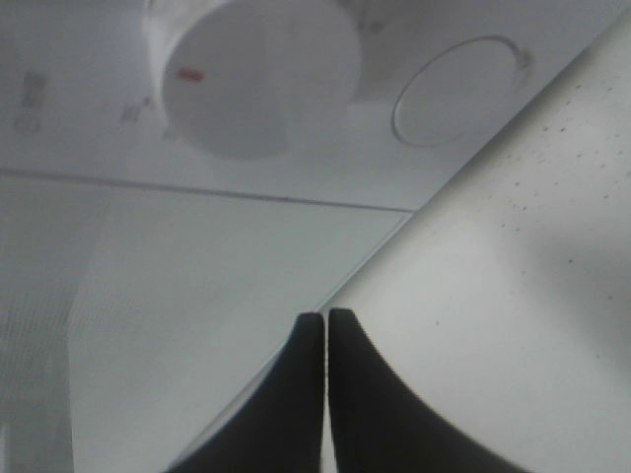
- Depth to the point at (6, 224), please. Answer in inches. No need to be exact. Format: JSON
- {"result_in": 5}
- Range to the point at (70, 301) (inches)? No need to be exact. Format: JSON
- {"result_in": 6}
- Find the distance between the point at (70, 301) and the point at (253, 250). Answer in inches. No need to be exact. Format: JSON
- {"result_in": 2}
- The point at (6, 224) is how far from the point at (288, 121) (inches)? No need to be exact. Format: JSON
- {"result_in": 3}
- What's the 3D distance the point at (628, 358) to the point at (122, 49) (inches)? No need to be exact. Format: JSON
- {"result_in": 5}
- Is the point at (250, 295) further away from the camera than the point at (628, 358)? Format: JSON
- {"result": true}
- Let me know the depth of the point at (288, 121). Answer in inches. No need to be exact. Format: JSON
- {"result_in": 3}
